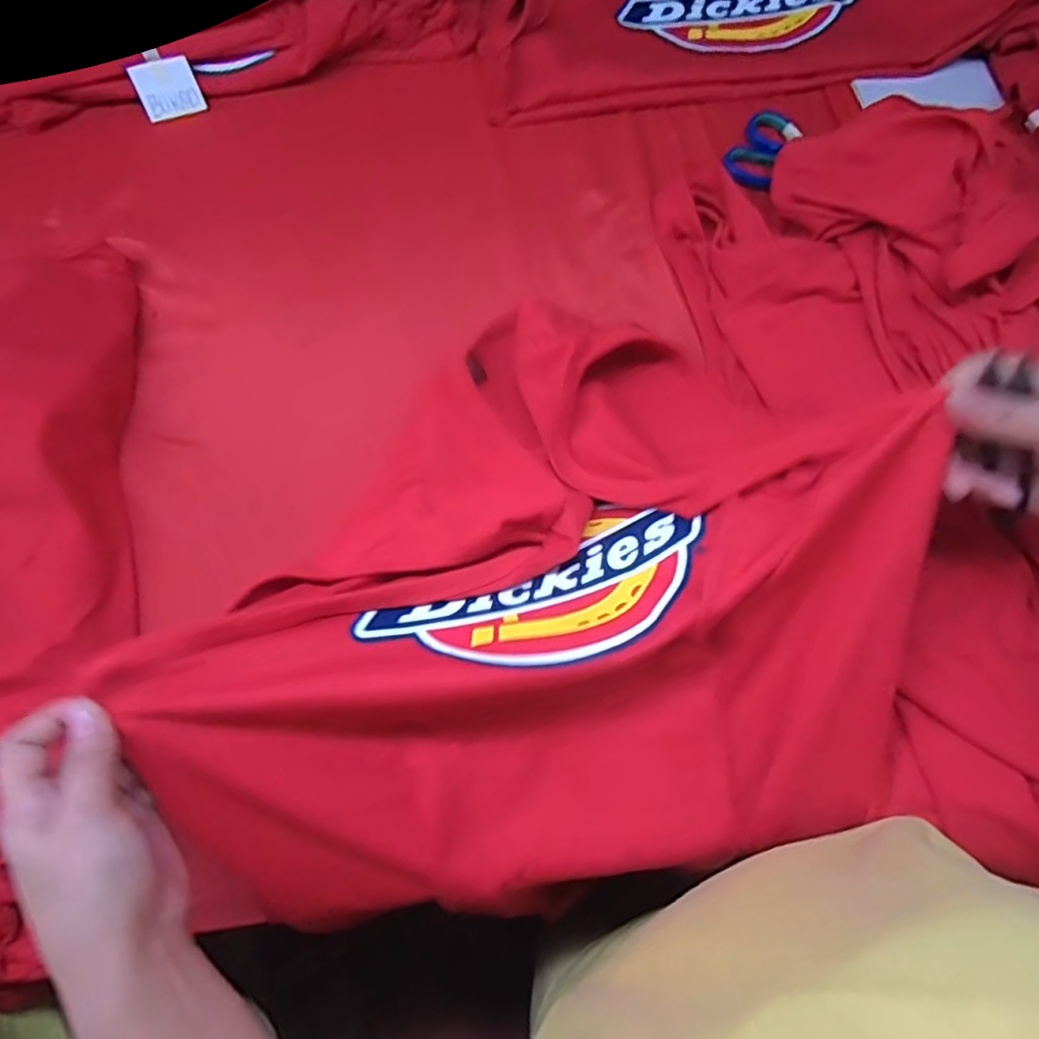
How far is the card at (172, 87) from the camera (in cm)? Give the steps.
Edges: (150, 50), (182, 117)
True span ~ 6.8 cm
Span in pixels = sqrt((182 - 150)**2 + (117 - 50)**2) = 74 px
Focal length ~ 610 px
Distance = focal length * true span / span in pixels = 610 * 6.8 / 74 = 56.1 cm
